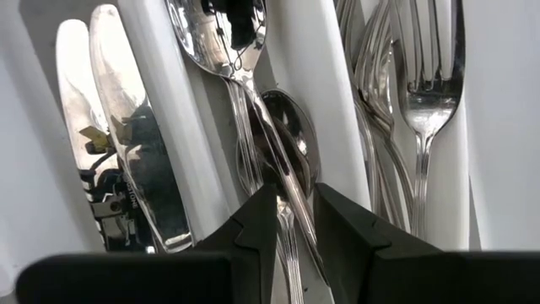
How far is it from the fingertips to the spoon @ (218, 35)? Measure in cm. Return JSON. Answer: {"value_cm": 6.9}
